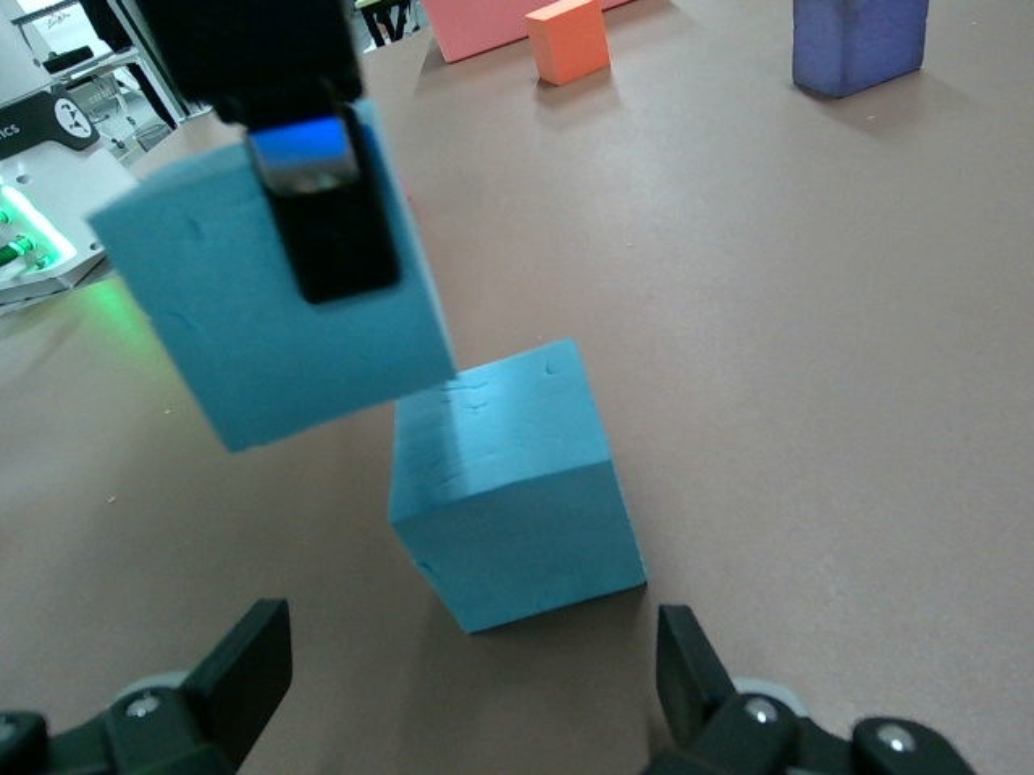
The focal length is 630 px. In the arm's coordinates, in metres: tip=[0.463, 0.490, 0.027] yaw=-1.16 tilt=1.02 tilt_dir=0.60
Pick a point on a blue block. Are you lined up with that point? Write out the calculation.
Blue block: pixel (508, 507)
Going straight down, the gripper lands at: (521, 679)
Offset right in the picture ≈ 0.012 m (measured parallel to the ground, though from here the point appears left of the landing spot)
Offset up in the picture ≈ 0.022 m
Picture right, in the arm's axes = (cos(yaw), sin(yaw)) = (cos(-1.16), sin(-1.16)) = (0.399, -0.917)
Picture up, in the arm's axes = (-sin(yaw), cos(yaw)) = (0.917, 0.399)
Move = offset right · picture right + offset up · picture up = 0.012 · (0.399, -0.917) + 0.022 · (0.917, 0.399) = (0.025, -0.002) m
Target = tip + move = (0.463, 0.490) + (0.025, -0.002) = (0.488, 0.488) m
Distance to move = √(0.025² + (-0.002)²) = 0.025 m
Lined up (within 0.02 m)? 0.025 ≥ 0.02, so no
